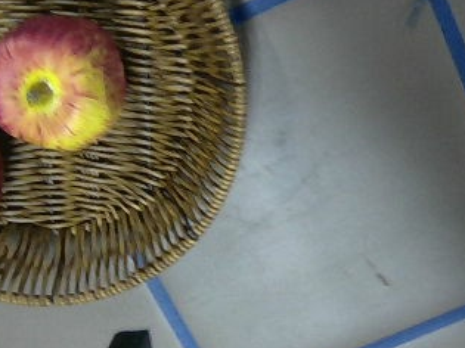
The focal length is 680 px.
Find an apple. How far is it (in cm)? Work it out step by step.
Pixel: (52, 74)
Edge pixels: (42, 147), (64, 17)
Size in pixels = sqrt((64 - 42)**2 + (147 - 17)**2) = 132 px
Real size ~ 6.7 cm
Distance from the camera = focal length * real size / size in pixels = 680 * 6.7 / 132 = 34.5 cm
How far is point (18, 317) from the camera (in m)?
0.446
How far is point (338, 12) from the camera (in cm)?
39.8
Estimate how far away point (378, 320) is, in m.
0.450
